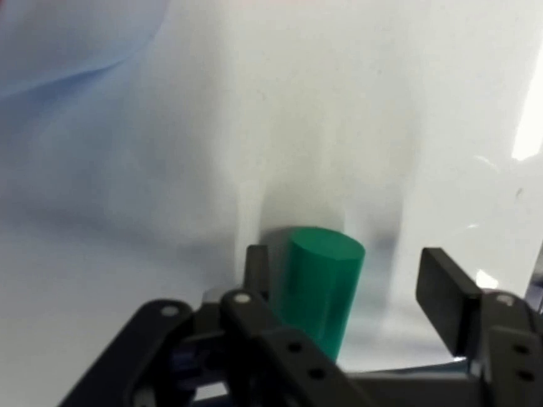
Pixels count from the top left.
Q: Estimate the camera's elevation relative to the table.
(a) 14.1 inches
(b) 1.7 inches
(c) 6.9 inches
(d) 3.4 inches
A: (c) 6.9 inches
